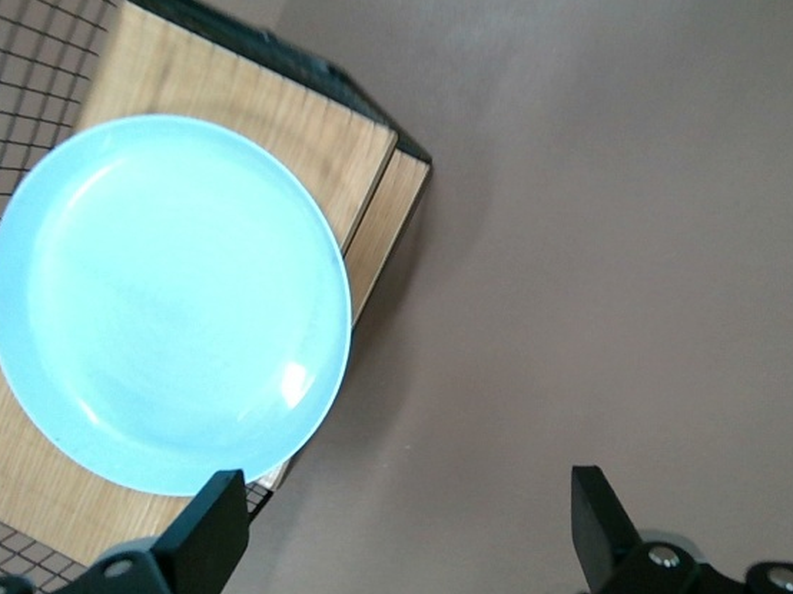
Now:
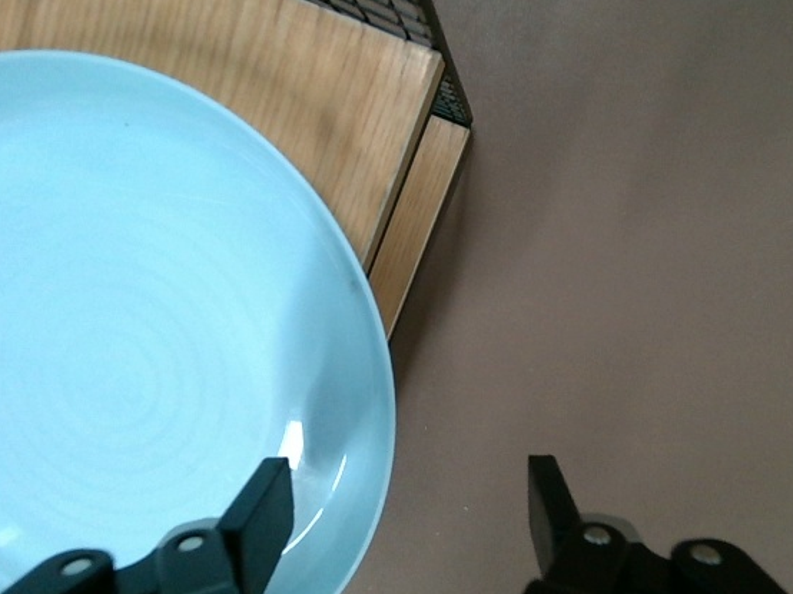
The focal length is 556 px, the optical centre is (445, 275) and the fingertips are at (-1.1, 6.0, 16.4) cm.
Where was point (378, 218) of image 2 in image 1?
[351, 224]
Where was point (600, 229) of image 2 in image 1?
[520, 245]
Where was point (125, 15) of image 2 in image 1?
[215, 94]
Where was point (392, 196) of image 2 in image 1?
[361, 212]
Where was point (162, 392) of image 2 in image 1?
[215, 314]
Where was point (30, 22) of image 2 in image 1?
[159, 94]
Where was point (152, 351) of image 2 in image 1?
[211, 289]
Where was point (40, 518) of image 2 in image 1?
[125, 387]
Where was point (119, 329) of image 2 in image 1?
[193, 274]
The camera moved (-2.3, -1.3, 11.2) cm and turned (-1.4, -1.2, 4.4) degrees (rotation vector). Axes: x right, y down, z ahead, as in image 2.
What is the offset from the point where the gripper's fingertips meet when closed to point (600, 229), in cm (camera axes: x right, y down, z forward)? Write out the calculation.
In image 1: (520, 245)
Lens distortion: small
Without the rotation = (520, 245) rotated by (1.4, 1.2, -4.4) degrees = (529, 225)
Disparity in x = 529 - 600 = -71 px
Pixels from centre = 529 - 445 = 84 px
Depth = (focal length * move right - pixels from centre * move ahead) / disparity = (556 * (-2.3) - 84 * 11.2) / (-71) = (-1278.8 - 940.8) / (-71) = -2219.6 / (-71) = 31.3 cm
Right of the camera = (x - centre x) * depth / focal length = (600 - 445) * 31.3 / 556 = 8.7 cm
Down from the camera = (y - centre y) * depth / focal length = (229 - 275) * 31.3 / 556 = -2.6 cm
Offset = (right, down, depth) - fingertips = (8.7, -2.6, 31.3) - (-1.1, 6.0, 16.4) = (9.8, -8.6, 14.9) cm
Between the fingers? no
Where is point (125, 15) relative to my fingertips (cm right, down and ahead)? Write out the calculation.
In image 1: (215, 94)
Lens distortion: small
Without the rotation = (215, 94) rotated by (1.4, 1.2, -4.4) degrees = (213, 98)
Disparity in x = 213 - 125 = 88 px
Pixels from centre = 213 - 445 = -232 px
Depth = (focal length * move right - pixels from centre * move ahead) / disparity = (556 * (-2.3) - (-232) * 11.2) / 88 = (-1278.8 - (-2598.4)) / 88 = 1319.6 / 88 = 15.0 cm
Right of the camera ≈ -8.8 cm
Down from the camera ≈ -7.1 cm
Offset = (right, down, depth) - fingertips = (-8.8, -7.1, 15.0) - (-1.1, 6.0, 16.4) = (-7.7, -13.1, -1.4) cm
Between the fingers? no
